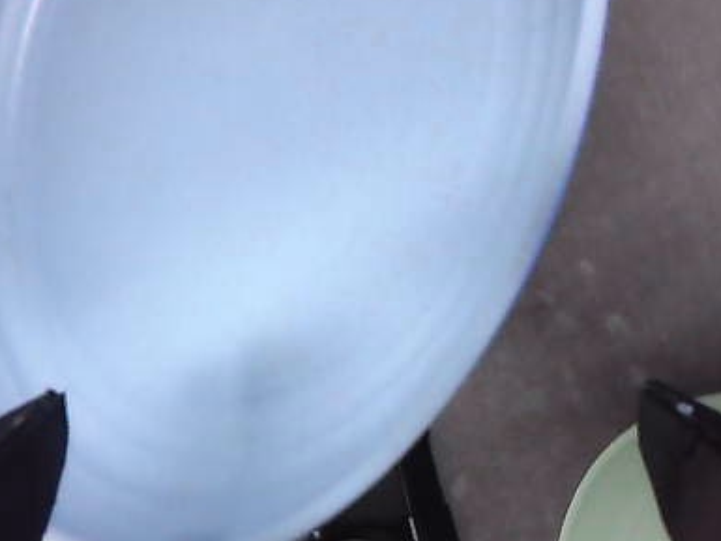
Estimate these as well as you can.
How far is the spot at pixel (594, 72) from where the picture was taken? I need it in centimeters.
12.9cm
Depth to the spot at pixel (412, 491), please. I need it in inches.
17.2in
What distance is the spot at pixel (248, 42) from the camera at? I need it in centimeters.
20.9cm
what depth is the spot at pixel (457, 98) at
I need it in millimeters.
168mm
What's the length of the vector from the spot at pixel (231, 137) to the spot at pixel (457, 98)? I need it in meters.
0.066m
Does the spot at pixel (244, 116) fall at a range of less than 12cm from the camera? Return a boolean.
false
